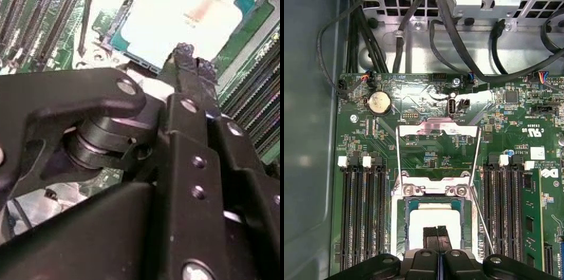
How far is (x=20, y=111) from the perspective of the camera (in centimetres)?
8.5

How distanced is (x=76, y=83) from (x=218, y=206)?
0.045 metres

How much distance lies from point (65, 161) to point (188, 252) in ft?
0.168

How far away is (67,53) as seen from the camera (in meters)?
0.202

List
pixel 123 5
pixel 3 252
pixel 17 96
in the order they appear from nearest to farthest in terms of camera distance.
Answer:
pixel 3 252 < pixel 17 96 < pixel 123 5

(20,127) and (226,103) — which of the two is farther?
(226,103)

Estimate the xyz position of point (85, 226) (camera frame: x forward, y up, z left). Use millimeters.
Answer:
(72, -14, 9)

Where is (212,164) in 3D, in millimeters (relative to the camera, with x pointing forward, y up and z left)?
(95, -5, -17)

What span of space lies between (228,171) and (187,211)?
0.111ft

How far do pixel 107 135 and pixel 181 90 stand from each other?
3.6 centimetres

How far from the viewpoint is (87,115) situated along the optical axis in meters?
0.101

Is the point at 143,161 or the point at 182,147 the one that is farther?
the point at 143,161

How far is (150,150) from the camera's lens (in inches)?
4.50

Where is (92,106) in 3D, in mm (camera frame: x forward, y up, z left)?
(100, 8, 11)

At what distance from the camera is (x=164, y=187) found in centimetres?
8.2

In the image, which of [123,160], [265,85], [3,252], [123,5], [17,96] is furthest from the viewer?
[265,85]

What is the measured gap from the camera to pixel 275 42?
0.190 meters

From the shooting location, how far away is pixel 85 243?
0.227ft

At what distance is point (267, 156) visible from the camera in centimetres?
23.2

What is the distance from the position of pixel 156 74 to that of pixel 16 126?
130 millimetres

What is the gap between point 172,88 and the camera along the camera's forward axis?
0.455 ft

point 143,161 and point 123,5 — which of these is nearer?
point 143,161

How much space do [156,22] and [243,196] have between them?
106 millimetres
